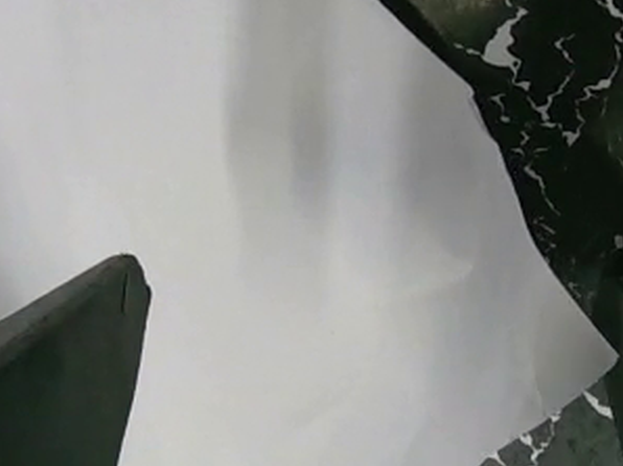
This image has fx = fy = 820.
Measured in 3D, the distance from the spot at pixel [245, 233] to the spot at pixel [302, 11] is 5.7 cm.
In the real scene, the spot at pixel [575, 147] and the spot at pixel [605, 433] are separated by 6.2 cm, point to point.
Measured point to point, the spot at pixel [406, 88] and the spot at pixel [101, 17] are 7.7 cm apart.
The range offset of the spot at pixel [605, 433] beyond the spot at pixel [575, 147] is 2.3 cm.
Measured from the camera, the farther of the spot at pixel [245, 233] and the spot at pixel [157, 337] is the spot at pixel [157, 337].
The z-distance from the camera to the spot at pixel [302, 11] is 15.7 cm.
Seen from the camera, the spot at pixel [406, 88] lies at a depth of 15.2 cm.
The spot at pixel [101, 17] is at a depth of 18.6 cm.
